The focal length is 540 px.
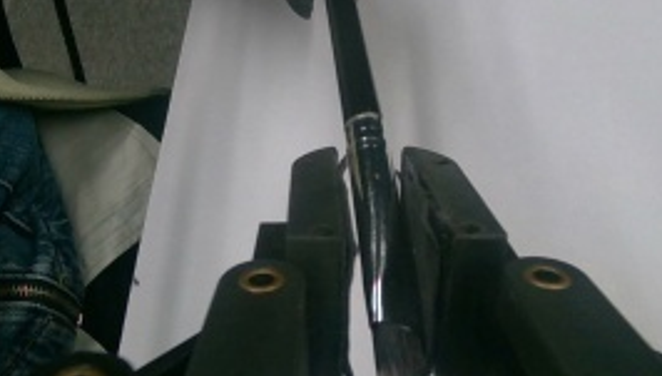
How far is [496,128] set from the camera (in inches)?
10.62

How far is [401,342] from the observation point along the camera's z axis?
81 mm

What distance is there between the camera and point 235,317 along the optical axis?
6.2 centimetres

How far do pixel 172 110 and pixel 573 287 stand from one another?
0.789 ft

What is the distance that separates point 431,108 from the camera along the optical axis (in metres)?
0.275

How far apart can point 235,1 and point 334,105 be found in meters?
0.098

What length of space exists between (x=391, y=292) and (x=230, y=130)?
19.7cm

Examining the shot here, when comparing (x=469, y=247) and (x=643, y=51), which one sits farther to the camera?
(x=643, y=51)

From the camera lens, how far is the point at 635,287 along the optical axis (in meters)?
0.230

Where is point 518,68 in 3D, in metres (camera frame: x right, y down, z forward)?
(0.101, -0.064, 0.289)

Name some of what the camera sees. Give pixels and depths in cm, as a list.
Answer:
- metal ferrule (369, 235): 8.9 cm

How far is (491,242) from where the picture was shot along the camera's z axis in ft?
0.240

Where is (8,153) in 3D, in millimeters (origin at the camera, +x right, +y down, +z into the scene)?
(-180, -19, 297)

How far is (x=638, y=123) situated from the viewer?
272mm

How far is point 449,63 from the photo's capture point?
290 mm

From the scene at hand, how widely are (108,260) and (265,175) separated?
146 millimetres

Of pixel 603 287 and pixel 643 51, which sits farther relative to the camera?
pixel 643 51

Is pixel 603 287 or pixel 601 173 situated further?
pixel 601 173
